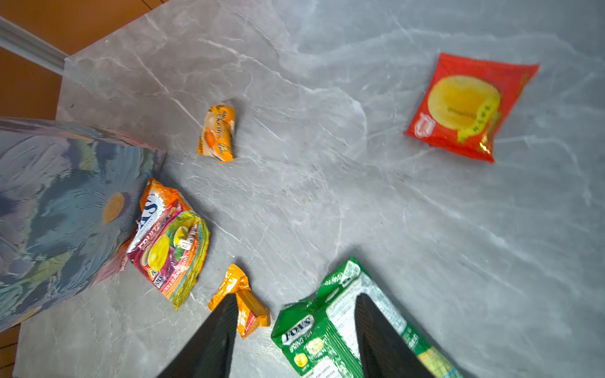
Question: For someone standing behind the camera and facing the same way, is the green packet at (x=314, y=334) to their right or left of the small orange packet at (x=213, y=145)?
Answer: right

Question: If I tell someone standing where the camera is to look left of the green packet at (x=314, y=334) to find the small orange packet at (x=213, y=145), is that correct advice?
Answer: yes

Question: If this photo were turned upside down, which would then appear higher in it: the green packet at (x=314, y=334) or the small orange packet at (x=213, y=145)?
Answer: the green packet

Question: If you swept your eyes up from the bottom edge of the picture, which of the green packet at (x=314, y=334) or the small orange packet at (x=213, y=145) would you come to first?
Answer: the green packet

